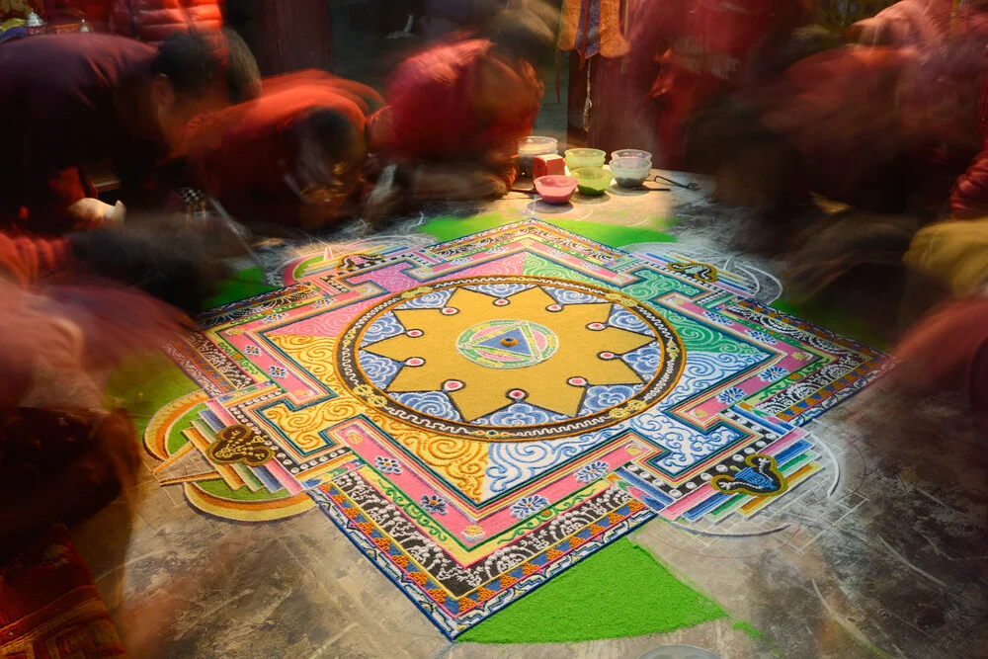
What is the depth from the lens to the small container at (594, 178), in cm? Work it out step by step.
Edge pixels: (570, 175), (613, 175)
Real span across the line of sight ~ 28.2 cm
Span in pixels = 613 - 570 = 43 px
Focal length ~ 750 px
Depth = focal length * real span / span in pixels = 750 * 28.2 / 43 = 491.9 cm
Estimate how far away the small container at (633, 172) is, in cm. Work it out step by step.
Edge pixels: (610, 168), (651, 168)
Real span across the line of sight ~ 27.8 cm
Span in pixels = 651 - 610 = 41 px
Depth = focal length * real span / span in pixels = 750 * 27.8 / 41 = 508.5 cm
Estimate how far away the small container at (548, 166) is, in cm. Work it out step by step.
Edge pixels: (532, 166), (565, 166)
Real span across the line of sight ~ 22.4 cm
Span in pixels = 565 - 532 = 33 px
Depth = focal length * real span / span in pixels = 750 * 22.4 / 33 = 509.1 cm
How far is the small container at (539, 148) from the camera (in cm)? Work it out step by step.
Edge pixels: (530, 135), (530, 176)
Real span across the line of sight ~ 29.3 cm
Span in pixels = 176 - 135 = 41 px
Depth = focal length * real span / span in pixels = 750 * 29.3 / 41 = 536.0 cm
